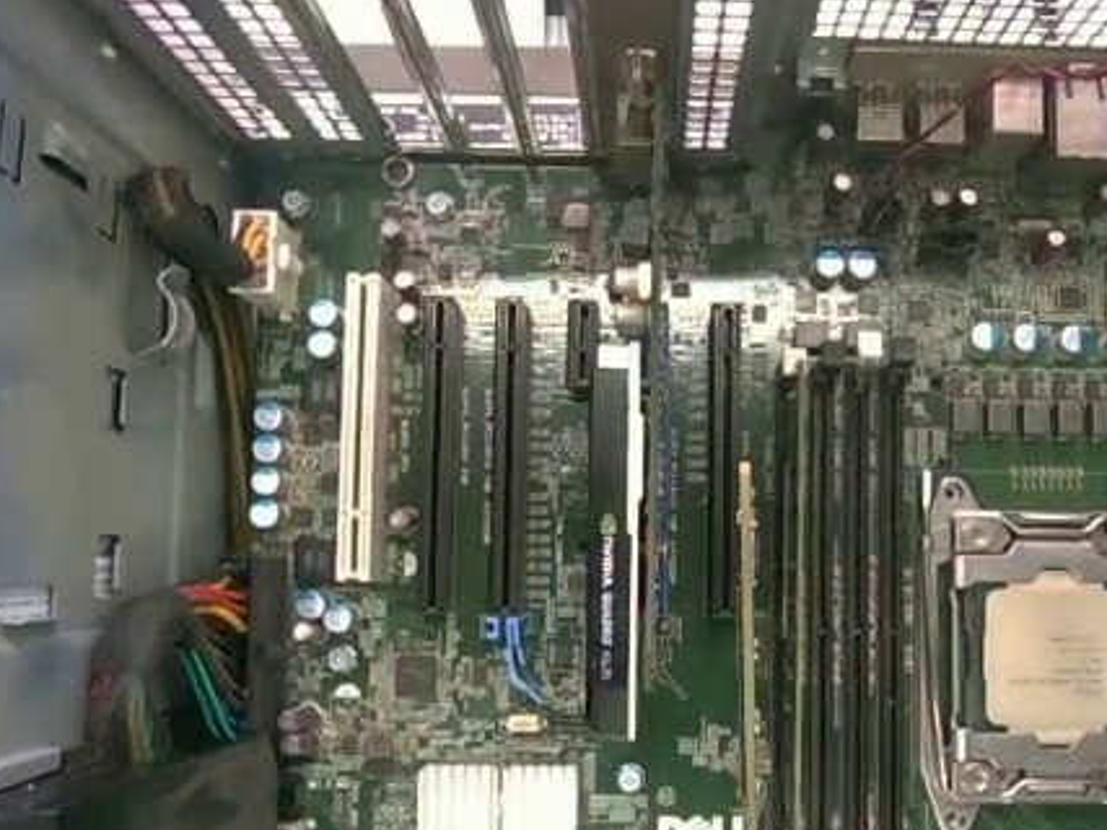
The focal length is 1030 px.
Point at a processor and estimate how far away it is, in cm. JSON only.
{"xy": [1056, 660], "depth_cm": 29.1}
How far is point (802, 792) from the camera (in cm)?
29.1
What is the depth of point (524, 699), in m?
0.292
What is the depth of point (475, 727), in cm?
29.1
